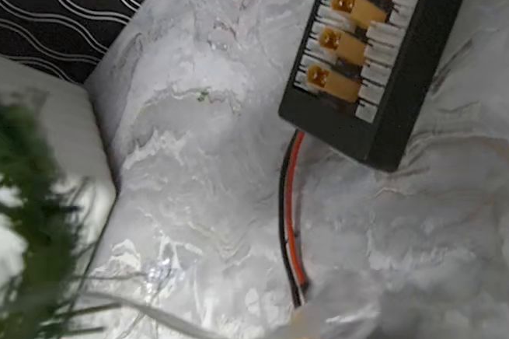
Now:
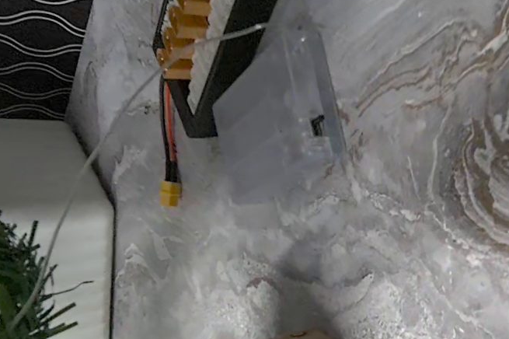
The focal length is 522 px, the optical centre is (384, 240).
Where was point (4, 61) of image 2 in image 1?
[37, 6]
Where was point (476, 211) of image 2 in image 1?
out of view
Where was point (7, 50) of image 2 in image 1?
out of view
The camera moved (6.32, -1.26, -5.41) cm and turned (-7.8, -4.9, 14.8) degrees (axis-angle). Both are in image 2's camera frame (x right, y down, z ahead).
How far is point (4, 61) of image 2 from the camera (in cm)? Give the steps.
Same point in image 1: (37, 6)
Lens distortion: small, but non-square pixels can throw off triangulation
Depth by eye ≈ 55.9 cm
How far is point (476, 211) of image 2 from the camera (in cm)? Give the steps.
Same point in image 1: out of view, so can't triangulate
Depth by eye ≈ 17.2 cm
